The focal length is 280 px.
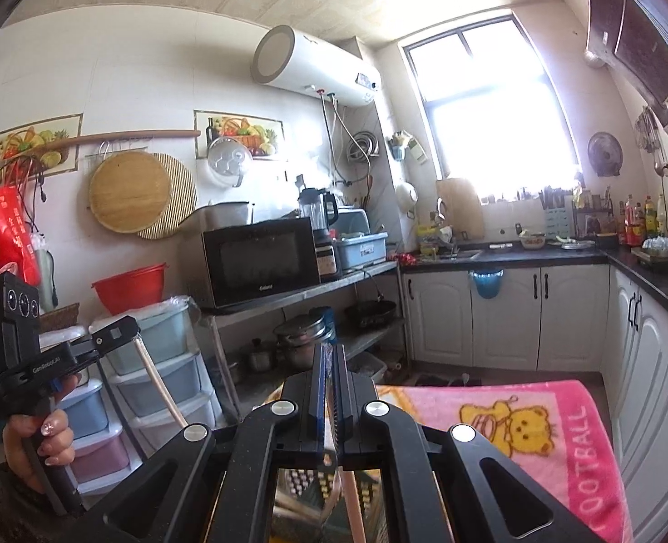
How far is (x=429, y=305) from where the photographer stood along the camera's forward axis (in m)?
1.585

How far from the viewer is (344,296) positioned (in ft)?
6.058

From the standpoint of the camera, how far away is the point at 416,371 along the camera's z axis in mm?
1687

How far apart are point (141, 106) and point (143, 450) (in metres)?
1.453

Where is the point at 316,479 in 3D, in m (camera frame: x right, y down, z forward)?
(-0.021, 0.264, 0.283)

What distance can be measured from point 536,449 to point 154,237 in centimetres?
136.1

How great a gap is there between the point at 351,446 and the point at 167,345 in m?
0.859

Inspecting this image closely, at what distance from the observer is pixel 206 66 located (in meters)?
1.145

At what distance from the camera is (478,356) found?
1423 millimetres

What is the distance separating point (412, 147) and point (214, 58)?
1.560 m

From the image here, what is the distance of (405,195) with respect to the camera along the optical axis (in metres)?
1.894

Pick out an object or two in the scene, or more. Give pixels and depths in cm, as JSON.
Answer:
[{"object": "pink bear-print blanket", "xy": [535, 431], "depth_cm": 34.9}]

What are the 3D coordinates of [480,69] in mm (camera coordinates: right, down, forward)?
(1175, -1636, 1563)

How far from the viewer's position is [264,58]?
1265 millimetres

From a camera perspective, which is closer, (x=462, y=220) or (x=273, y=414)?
(x=273, y=414)

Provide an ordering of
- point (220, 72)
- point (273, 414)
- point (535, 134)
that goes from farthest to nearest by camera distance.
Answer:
point (535, 134) > point (220, 72) > point (273, 414)

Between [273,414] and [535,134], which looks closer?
[273,414]

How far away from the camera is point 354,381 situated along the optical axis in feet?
0.312
